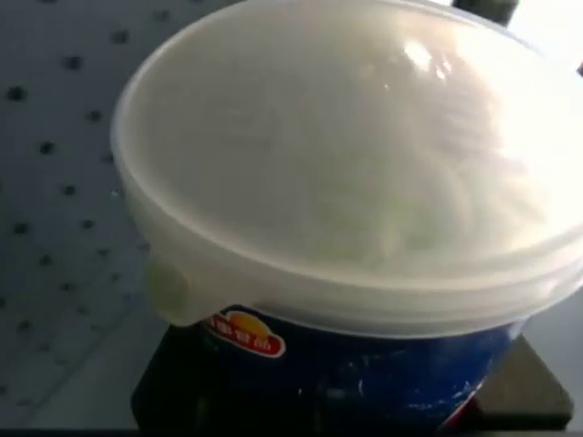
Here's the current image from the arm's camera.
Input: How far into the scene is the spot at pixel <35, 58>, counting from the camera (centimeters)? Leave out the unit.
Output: 15.4
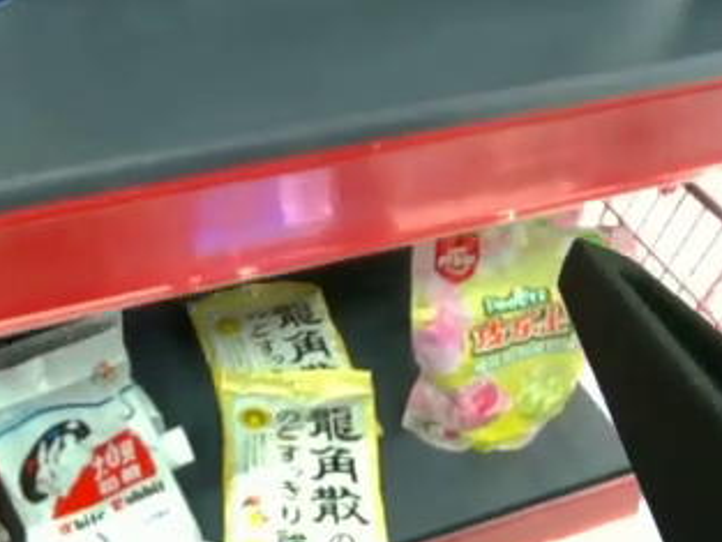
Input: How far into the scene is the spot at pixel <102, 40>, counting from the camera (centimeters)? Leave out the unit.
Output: 30.5
